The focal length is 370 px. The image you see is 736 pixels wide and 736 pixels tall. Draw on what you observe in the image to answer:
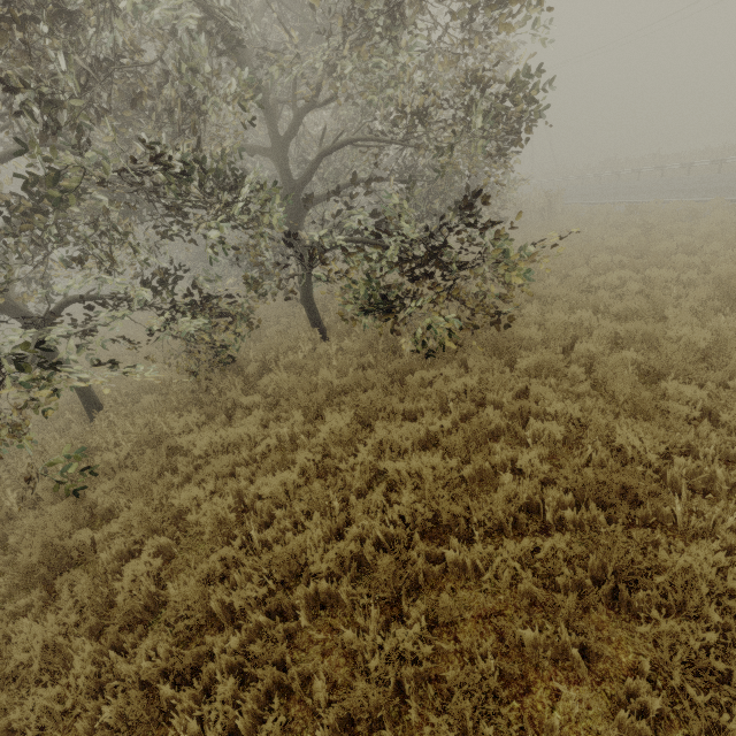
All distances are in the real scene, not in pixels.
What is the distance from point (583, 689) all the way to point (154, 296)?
9.38 metres

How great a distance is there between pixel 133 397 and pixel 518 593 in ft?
33.9

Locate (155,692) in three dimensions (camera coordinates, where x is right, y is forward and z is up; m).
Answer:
(-1.94, 3.36, -2.97)

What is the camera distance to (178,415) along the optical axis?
26.3ft

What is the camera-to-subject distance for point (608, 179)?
109 ft

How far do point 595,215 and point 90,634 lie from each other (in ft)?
75.1

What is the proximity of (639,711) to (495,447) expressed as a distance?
9.74 feet

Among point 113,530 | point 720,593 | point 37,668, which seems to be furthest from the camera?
point 113,530

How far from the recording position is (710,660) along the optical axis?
2.68 meters

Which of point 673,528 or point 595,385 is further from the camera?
point 595,385

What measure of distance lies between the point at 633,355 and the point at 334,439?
17.8 ft

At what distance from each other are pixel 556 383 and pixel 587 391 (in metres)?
0.49

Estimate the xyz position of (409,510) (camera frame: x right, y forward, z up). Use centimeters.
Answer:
(52, 457, -176)

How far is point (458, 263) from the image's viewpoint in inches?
253

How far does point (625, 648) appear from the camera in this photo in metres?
3.18

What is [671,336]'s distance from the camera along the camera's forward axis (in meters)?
6.65

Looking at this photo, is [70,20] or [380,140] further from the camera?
[380,140]

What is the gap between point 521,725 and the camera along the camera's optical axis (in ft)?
8.80

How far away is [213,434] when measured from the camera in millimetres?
6676

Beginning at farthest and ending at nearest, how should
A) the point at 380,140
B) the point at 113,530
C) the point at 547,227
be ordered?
1. the point at 547,227
2. the point at 380,140
3. the point at 113,530

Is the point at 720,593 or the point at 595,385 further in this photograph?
the point at 595,385

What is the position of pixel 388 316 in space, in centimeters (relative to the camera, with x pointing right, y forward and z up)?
(37, 678, 94)
